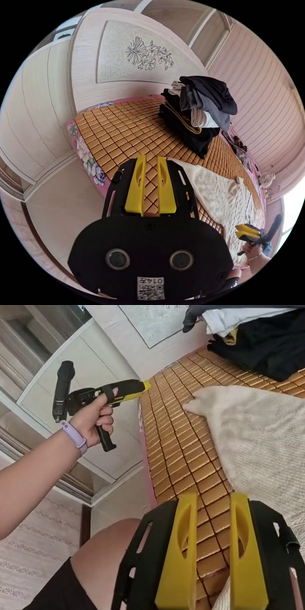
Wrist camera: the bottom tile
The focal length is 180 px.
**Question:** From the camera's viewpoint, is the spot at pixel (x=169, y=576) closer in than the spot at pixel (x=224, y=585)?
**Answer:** yes

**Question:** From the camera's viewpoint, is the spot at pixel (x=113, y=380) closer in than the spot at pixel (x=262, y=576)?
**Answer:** no

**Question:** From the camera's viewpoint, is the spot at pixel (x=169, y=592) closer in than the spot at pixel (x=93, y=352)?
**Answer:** yes

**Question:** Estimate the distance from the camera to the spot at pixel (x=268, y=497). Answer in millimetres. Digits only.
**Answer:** 185

